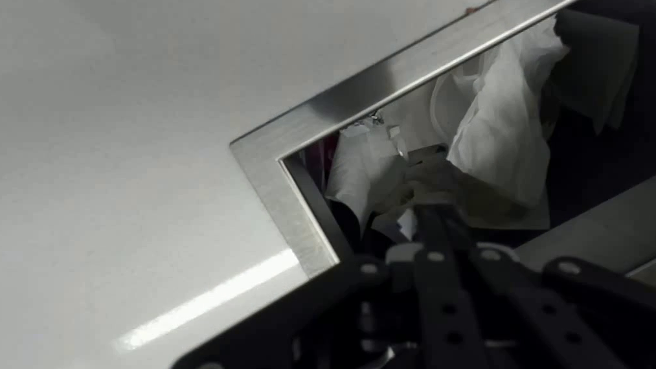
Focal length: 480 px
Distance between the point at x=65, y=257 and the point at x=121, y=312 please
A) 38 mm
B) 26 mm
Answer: A
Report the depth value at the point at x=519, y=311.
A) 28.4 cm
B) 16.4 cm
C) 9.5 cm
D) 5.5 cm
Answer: C
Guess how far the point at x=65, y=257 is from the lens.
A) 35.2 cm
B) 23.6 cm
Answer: B
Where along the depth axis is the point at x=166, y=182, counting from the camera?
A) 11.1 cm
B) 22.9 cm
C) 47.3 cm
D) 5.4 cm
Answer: B
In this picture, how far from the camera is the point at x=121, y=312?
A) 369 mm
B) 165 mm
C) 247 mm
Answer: C
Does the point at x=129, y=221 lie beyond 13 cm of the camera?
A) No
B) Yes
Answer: B
